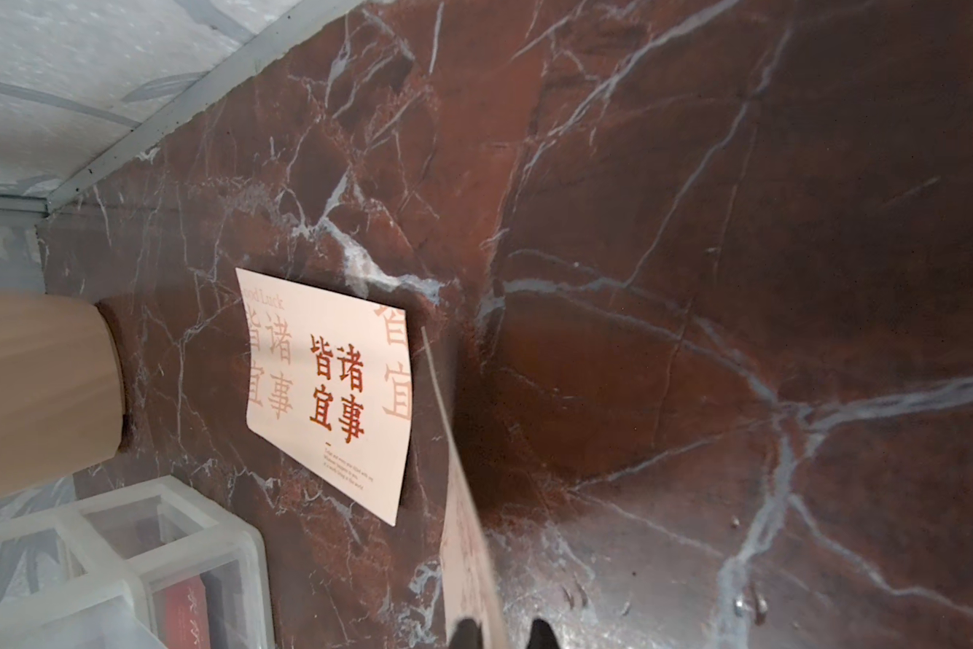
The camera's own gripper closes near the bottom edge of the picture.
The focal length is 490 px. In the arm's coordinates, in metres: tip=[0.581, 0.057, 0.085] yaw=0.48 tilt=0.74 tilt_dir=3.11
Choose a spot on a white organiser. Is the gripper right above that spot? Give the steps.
White organiser: at (94, 620)
Going straight down, the gripper lands at: (649, 510)
Gap right in the picture ≈ -0.267 m
Gap up in the picture ≈ -0.102 m
Picture right, in the arm's axes = (cos(yaw), sin(yaw)) = (cos(0.48), sin(0.48)) = (0.887, 0.462)
Picture up, in the arm's axes = (-sin(yaw), cos(yaw)) = (-0.462, 0.887)
Move = gap right · picture right + gap up · picture up = -0.267 · (0.887, 0.462) + (-0.102) · (-0.462, 0.887) = (-0.190, -0.214) m
Target = tip + move = (0.581, 0.057) + (-0.190, -0.214) = (0.391, -0.157) m
Length of the move = √((-0.190)² + (-0.214)²) = 0.286 m
Lined up (within 0.02 m)? 0.286 ≥ 0.02, so no
